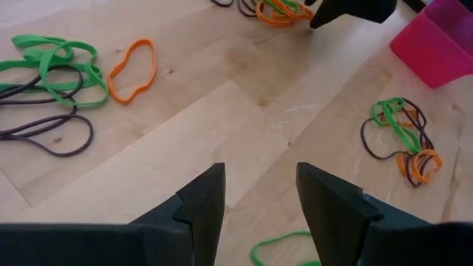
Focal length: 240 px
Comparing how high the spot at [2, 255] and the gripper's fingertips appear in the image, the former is lower.
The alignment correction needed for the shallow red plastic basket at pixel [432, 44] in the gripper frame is 29.3 centimeters right and 6.3 centimeters up.
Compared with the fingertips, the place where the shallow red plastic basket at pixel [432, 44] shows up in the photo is higher.
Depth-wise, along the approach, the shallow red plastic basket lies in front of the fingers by 30.3 centimeters.
